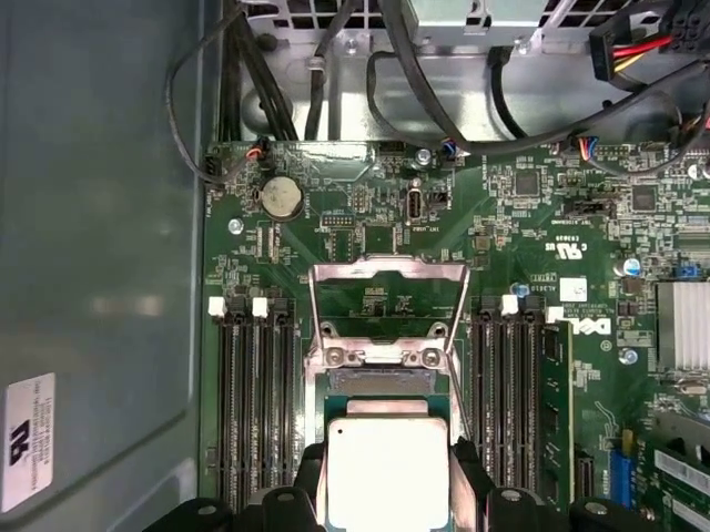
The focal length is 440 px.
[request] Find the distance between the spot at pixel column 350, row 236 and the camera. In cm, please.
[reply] about 22.1cm
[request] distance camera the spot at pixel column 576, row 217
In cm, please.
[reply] about 21.8cm
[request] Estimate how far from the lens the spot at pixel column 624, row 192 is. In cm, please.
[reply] about 21.8cm
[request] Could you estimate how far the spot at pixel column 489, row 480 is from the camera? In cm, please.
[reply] about 11.7cm
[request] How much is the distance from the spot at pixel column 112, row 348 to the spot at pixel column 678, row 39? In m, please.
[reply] about 0.237m
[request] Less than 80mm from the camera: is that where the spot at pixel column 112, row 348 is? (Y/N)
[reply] N
